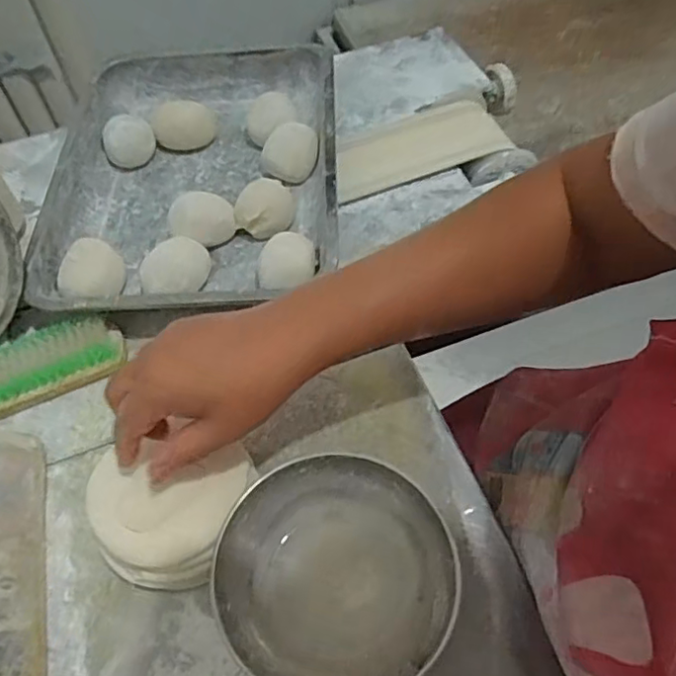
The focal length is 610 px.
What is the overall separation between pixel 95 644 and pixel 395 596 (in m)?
0.198

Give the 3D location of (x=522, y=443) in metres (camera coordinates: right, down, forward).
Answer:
(0.142, 0.081, 0.467)

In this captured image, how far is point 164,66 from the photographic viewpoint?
26.61 inches

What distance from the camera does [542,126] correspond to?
1181mm

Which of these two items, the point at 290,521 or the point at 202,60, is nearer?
the point at 290,521

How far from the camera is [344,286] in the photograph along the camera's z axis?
0.359 meters

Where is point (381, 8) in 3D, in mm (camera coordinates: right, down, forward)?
(98, -735, 1357)

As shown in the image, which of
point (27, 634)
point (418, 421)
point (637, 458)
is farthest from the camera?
point (418, 421)

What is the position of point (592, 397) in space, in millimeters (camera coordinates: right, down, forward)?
(193, 45, 459)

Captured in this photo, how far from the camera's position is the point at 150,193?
24.20 inches

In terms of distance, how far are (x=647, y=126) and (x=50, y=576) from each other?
0.460m

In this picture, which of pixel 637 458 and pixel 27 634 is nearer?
pixel 637 458

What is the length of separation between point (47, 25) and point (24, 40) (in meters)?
0.100

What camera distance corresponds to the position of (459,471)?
1.488 feet

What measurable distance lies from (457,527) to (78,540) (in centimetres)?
27.0

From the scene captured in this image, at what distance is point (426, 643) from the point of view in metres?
0.362

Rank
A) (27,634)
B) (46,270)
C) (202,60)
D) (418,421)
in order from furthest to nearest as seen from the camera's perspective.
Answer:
(202,60)
(46,270)
(418,421)
(27,634)

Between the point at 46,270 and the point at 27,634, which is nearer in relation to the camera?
the point at 27,634

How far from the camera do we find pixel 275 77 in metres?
0.687

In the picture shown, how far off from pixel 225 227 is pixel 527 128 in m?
0.827

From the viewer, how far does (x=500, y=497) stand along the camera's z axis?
45.3 cm

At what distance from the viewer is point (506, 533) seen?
0.429 meters

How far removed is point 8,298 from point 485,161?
45.9cm
